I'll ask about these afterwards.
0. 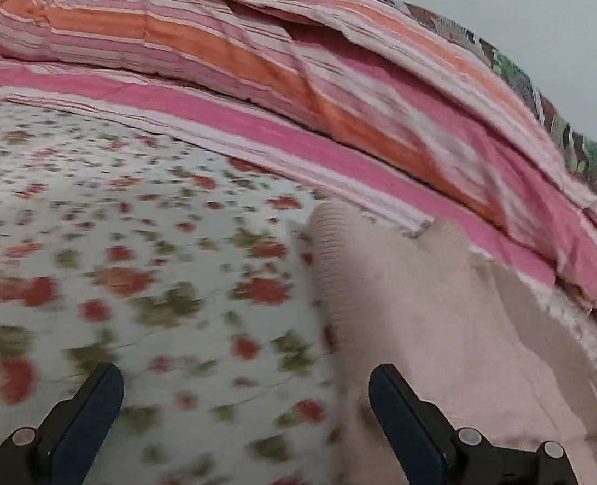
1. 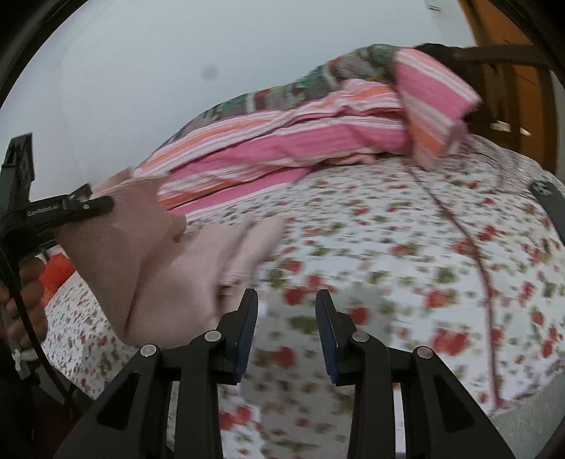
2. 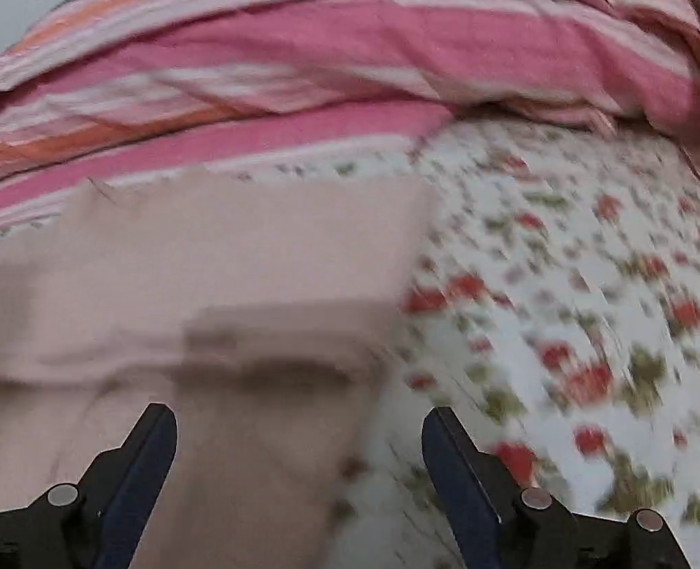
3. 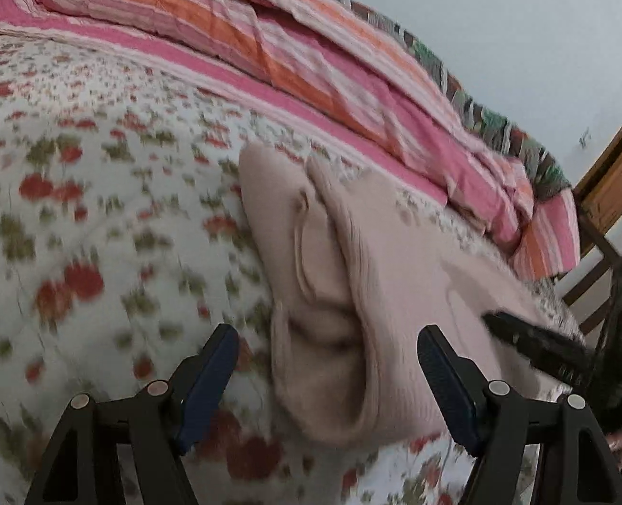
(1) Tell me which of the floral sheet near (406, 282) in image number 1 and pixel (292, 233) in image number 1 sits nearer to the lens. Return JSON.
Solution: {"estimate": "floral sheet near (406, 282) in image number 1"}
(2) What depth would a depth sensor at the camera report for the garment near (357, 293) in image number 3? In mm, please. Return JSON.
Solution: {"estimate_mm": 125}
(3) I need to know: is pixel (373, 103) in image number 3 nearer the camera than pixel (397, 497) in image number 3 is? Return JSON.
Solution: {"estimate": false}
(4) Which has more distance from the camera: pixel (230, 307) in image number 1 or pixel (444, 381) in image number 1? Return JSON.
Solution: {"estimate": "pixel (230, 307) in image number 1"}
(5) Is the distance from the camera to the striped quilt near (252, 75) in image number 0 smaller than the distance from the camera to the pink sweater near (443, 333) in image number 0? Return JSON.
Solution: {"estimate": false}
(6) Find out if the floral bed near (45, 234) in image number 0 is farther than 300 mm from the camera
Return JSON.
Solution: {"estimate": false}
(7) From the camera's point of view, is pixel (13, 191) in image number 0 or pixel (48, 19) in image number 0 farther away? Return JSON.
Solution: {"estimate": "pixel (48, 19) in image number 0"}
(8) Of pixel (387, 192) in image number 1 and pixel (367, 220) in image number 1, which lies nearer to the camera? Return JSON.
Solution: {"estimate": "pixel (367, 220) in image number 1"}
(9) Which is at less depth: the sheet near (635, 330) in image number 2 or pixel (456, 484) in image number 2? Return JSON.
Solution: {"estimate": "pixel (456, 484) in image number 2"}
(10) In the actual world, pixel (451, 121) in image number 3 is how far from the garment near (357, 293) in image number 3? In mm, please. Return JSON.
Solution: {"estimate_mm": 541}
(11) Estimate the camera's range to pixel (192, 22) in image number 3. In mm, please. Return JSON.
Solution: {"estimate_mm": 319}
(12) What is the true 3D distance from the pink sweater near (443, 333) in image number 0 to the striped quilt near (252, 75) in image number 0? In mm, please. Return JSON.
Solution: {"estimate_mm": 312}
